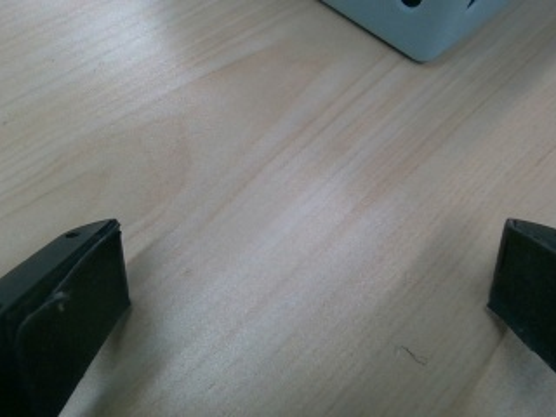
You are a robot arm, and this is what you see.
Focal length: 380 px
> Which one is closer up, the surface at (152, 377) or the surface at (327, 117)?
The surface at (152, 377).
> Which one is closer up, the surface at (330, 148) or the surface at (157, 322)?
The surface at (157, 322).
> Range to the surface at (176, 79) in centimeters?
13.8 centimeters.
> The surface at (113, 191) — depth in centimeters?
11.8 centimeters.
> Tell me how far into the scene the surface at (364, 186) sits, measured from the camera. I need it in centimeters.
12.1 centimeters.
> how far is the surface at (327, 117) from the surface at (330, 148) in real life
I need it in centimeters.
1.3 centimeters.
